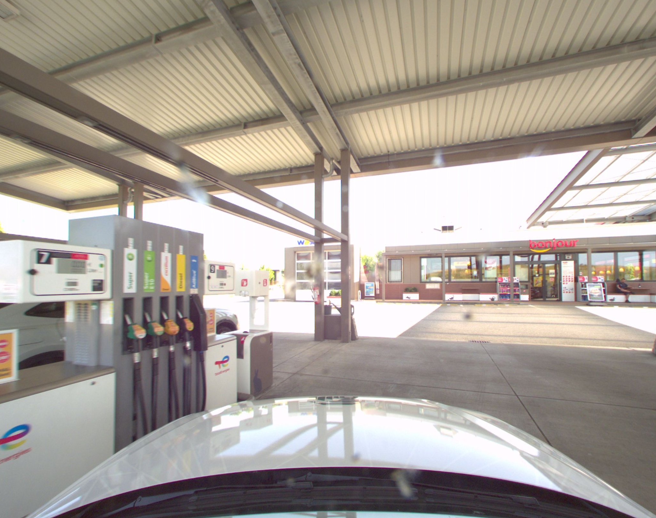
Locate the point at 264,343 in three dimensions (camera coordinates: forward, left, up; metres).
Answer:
(4.19, 0.87, -1.13)

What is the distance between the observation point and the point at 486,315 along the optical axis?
1286 cm

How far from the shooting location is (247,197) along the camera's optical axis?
12.8 feet

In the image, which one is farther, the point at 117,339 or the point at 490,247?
the point at 490,247

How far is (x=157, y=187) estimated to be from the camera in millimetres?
3419

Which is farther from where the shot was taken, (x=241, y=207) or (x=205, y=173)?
(x=241, y=207)

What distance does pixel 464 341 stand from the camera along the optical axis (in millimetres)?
7477

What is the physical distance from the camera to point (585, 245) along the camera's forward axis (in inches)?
658

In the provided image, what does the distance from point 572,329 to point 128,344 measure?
37.0 ft

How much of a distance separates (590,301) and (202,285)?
21095mm

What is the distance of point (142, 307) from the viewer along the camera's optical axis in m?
2.49

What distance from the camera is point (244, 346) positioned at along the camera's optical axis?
4032 mm

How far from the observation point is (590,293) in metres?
16.2

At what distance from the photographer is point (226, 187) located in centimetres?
354

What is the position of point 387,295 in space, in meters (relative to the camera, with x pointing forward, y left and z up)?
(21.50, -4.09, -2.52)

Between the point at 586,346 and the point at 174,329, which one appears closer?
the point at 174,329

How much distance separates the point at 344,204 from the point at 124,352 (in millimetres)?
6119

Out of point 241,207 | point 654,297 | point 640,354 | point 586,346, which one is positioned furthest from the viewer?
point 654,297

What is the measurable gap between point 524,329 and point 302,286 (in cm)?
1772

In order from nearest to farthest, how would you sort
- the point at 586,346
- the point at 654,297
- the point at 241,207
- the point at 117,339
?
the point at 117,339 < the point at 241,207 < the point at 586,346 < the point at 654,297

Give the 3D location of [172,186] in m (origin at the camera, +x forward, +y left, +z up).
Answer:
(3.55, 1.74, 0.79)

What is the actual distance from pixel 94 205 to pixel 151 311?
13.2 metres

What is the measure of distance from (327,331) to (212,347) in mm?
5037
